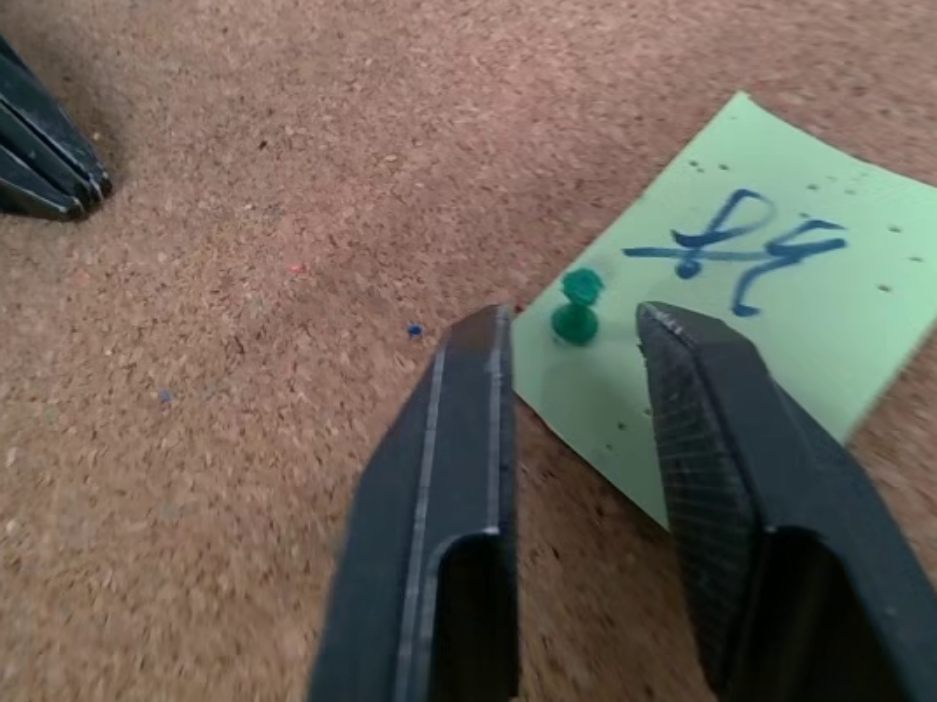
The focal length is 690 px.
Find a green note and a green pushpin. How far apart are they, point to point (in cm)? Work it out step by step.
Green note: pixel (825, 254), depth ≈ 11.5 cm
Green pushpin: pixel (571, 321), depth ≈ 11.4 cm
Offset in the image plane ≈ 4.4 cm
Depth offset = 11.5 − 11.4 = 0.1 cm
Distance = √(offset in the image plane² + depth offset²) = √(4.4² + 0.1²) = 4.4 cm
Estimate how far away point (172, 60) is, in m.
0.16
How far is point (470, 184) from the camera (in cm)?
13.3
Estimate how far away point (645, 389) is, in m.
0.11
